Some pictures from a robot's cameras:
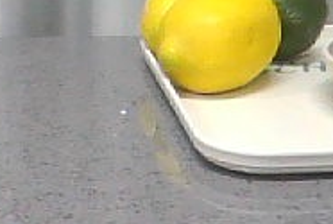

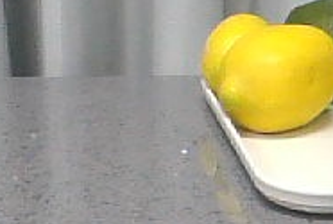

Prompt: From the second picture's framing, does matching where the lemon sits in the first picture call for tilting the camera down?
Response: Yes.

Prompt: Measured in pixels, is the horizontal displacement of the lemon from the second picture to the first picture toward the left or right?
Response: Left.

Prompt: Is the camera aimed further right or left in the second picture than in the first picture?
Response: Left.

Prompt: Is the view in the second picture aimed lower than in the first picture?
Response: No.

